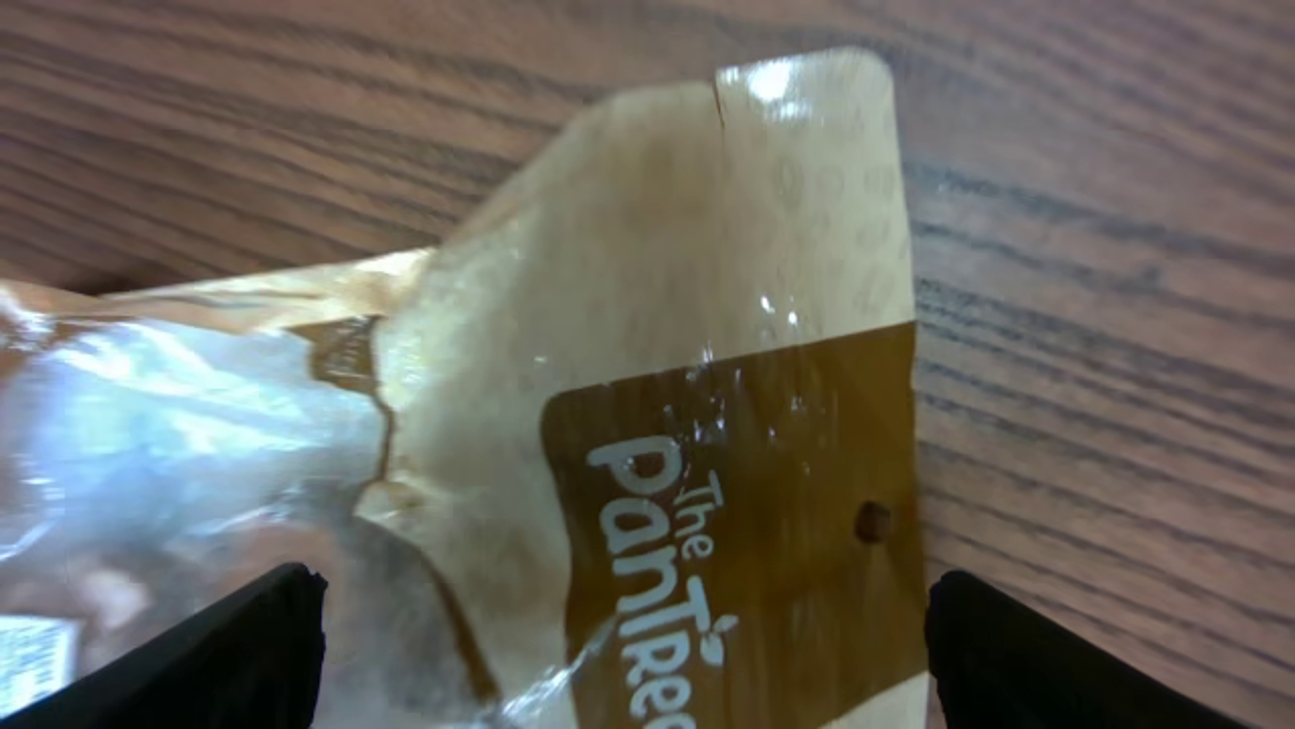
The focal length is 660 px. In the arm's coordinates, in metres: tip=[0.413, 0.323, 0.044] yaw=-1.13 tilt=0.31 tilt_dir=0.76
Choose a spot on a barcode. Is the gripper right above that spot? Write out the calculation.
Barcode: at (37, 638)
Spot straight below the gripper: (663, 498)
Offset right in the image ≈ -0.130 m
Offset up in the image ≈ -0.029 m
Image right, in the arm's axes = (cos(yaw), sin(yaw)) = (cos(-1.13), sin(-1.13)) = (0.427, -0.904)
Image up, in the arm's axes = (-sin(yaw), cos(yaw)) = (0.904, 0.427)
Move = offset right × image right + offset up × image up = -0.130 × (0.427, -0.904) + (-0.029) × (0.904, 0.427) = (-0.082, 0.105) m
Goal = tip + move = (0.413, 0.323) + (-0.082, 0.105) = (0.331, 0.428) m
Length of the move = √((-0.082)² + 0.105²) = 0.133 m
Lined up (within 0.02 m)? 0.133 ≥ 0.02, so no
